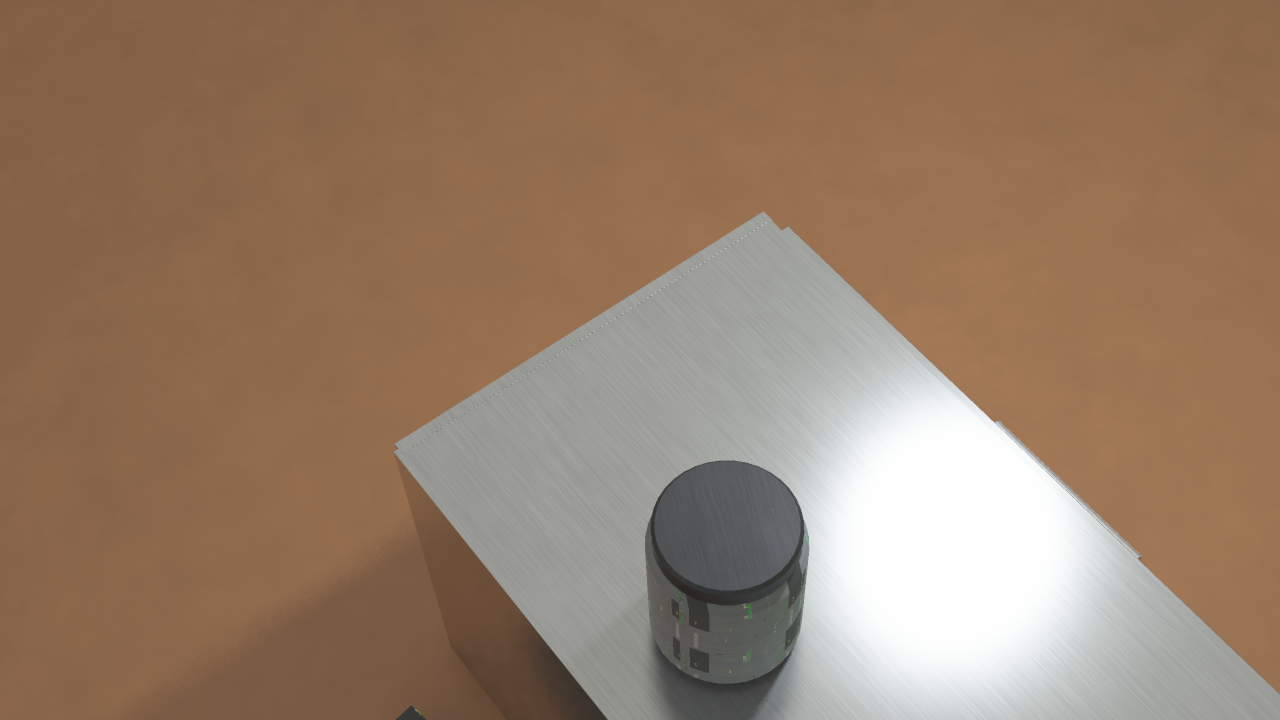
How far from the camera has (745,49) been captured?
162.3 cm

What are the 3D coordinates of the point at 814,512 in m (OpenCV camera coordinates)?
(0.104, 0.091, 1.023)

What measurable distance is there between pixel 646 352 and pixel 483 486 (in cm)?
13.8

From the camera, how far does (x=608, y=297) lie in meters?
1.466

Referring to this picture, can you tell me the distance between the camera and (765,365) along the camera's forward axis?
1.083 metres

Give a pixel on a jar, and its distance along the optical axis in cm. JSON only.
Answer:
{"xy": [726, 571], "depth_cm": 88.0}

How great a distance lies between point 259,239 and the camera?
1.513 m

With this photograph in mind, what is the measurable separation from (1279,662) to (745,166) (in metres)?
0.612

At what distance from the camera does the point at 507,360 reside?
1.433m

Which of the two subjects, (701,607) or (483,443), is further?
(483,443)

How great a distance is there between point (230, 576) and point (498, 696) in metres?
0.248

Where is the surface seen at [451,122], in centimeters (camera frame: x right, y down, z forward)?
(-17.3, -21.8, 158.3)

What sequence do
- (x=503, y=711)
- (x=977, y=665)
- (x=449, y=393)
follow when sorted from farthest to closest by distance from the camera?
(x=449, y=393) → (x=503, y=711) → (x=977, y=665)

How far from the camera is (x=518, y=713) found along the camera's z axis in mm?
1195

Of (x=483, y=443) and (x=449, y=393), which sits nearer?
(x=483, y=443)

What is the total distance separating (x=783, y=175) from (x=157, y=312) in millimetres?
558

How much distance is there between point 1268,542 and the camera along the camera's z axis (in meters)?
1.315

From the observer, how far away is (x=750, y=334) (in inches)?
43.17
